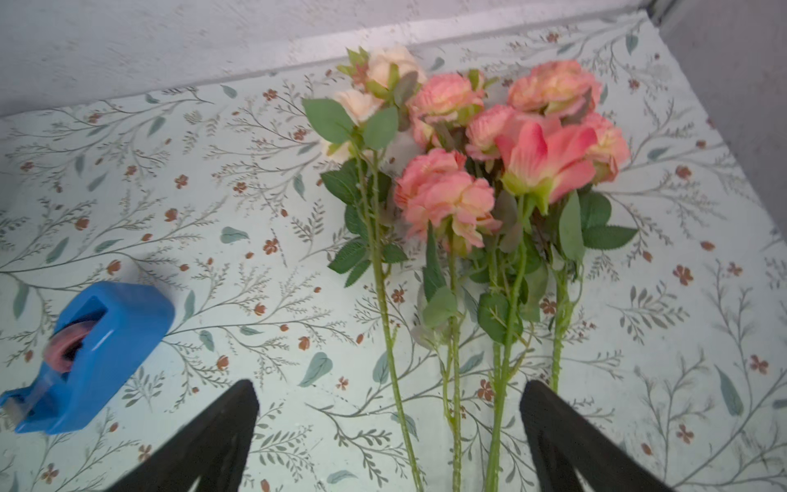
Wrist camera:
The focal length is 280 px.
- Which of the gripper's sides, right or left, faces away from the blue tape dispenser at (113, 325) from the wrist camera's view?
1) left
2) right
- 2) right
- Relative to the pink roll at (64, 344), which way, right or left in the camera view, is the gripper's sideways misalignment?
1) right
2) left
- 1) right
